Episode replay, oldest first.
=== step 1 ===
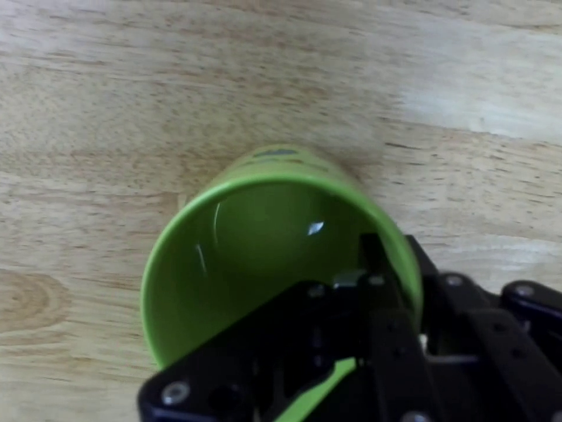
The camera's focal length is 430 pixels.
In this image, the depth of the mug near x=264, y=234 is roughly 22.2 cm.
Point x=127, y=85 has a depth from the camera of 21.0 cm.
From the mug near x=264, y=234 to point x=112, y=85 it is 10.2 cm.
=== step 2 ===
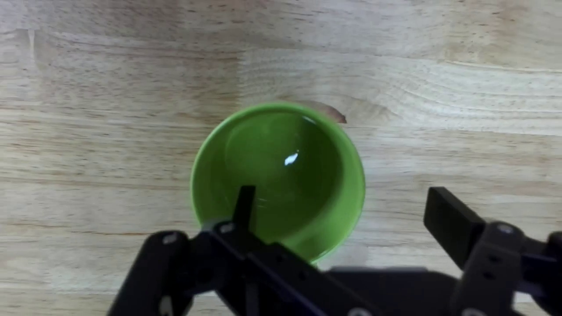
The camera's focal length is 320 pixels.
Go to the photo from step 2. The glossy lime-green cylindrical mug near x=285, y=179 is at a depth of 24.2 cm.
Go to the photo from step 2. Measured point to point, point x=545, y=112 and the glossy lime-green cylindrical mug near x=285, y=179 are 21.0 cm apart.
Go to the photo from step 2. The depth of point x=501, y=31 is 23.6 cm.
